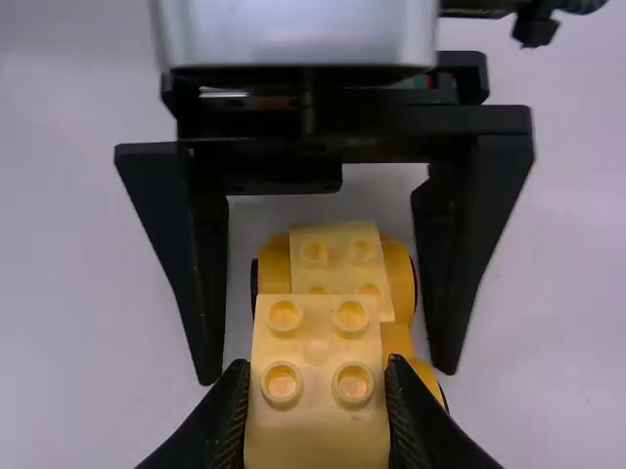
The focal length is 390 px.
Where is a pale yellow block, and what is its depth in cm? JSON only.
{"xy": [337, 258], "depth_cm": 12.6}
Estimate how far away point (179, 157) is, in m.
0.110
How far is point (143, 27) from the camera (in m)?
0.278
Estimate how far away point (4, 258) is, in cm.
17.0
